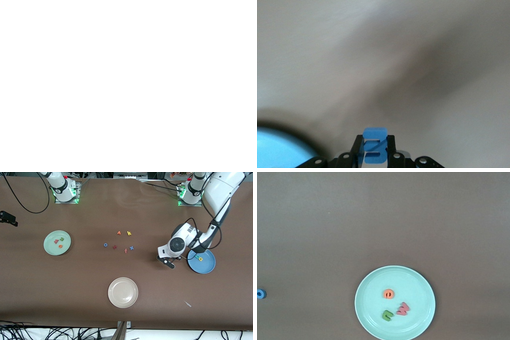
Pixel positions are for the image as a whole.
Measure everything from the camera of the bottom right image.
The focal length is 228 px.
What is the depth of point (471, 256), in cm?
54.7
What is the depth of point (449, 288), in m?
0.568
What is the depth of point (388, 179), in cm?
51.1
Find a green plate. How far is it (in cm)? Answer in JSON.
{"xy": [371, 321], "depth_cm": 58.7}
